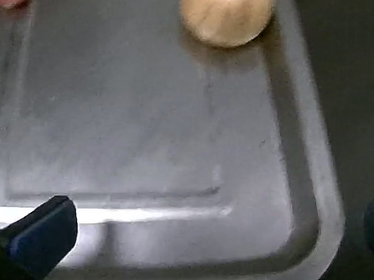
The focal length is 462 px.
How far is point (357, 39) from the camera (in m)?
0.281
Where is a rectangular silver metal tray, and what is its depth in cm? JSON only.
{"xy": [118, 255], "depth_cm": 19.4}
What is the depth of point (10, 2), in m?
0.250
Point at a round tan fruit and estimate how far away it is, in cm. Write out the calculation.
Pixel: (227, 1)
Edge pixels: (179, 1), (275, 1)
Span in the image = 275 − 179 = 96 px
True span ≈ 5.2 cm
Distance from the camera = focal length × true span / span in the image = 462 × 5.2 / 96 = 25.0 cm
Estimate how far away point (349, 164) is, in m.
0.234
